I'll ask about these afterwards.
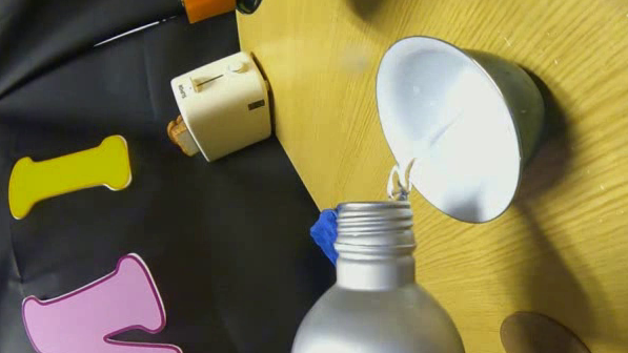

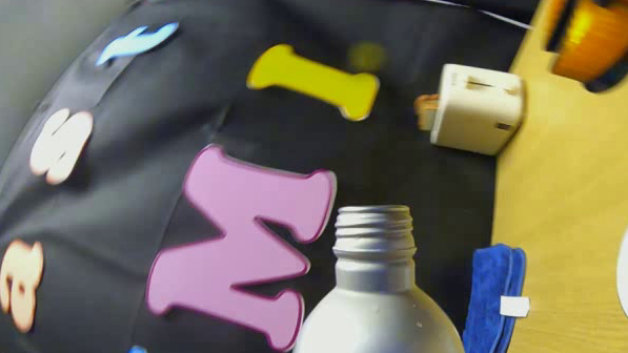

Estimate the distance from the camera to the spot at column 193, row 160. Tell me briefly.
Approximately 61.3 centimeters.

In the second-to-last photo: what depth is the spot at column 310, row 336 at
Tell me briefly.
Estimated at 9.3 centimeters.

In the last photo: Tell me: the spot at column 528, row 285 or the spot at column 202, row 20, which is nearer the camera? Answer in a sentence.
It's the spot at column 528, row 285.

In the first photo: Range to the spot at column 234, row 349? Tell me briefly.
About 39.4 centimeters.

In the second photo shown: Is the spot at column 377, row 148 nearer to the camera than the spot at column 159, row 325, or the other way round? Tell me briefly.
Going with the spot at column 159, row 325.

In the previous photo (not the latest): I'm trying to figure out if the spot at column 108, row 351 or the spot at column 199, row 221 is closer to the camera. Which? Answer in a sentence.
The nearer one is the spot at column 108, row 351.

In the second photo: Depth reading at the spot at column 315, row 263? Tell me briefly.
Depth: 49.2 centimeters.

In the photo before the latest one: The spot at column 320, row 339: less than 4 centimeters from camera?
No

